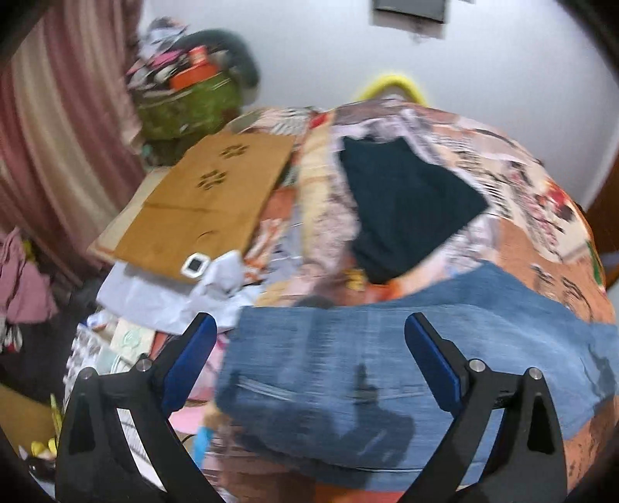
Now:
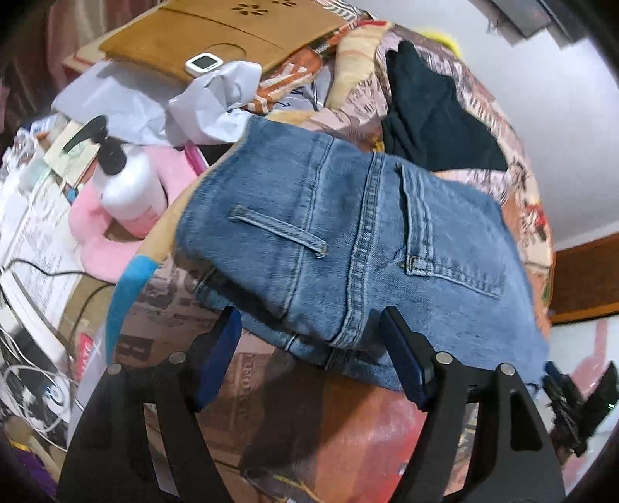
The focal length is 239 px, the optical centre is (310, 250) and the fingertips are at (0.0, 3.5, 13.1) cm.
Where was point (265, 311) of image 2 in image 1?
[272, 450]
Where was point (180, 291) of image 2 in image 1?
[230, 443]
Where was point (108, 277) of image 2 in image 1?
[192, 433]
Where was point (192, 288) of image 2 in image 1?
[236, 441]
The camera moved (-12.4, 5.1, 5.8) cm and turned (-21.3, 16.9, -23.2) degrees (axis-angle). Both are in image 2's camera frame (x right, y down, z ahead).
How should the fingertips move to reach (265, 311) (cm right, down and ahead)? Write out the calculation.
Match in image 1: (272, 450)
Lens distortion: too large to triangulate
Depth by eye ≈ 13.7 cm
Right of the camera ≈ -2.7 cm
Down from the camera ≈ 3.7 cm
From the fingertips = (right, down, depth) - fingertips = (-2.7, 3.7, 13.7) - (0.0, 3.5, 13.1) = (-2.7, 0.2, 0.6) cm
Between the fingers? maybe
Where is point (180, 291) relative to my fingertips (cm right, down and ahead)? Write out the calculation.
Match in image 1: (230, 443)
Lens distortion: too large to triangulate
Depth by eye ≈ 14.3 cm
Right of the camera ≈ -8.9 cm
Down from the camera ≈ 2.8 cm
From the fingertips = (right, down, depth) - fingertips = (-8.9, 2.8, 14.3) - (0.0, 3.5, 13.1) = (-8.9, -0.7, 1.2) cm
Between the fingers? no
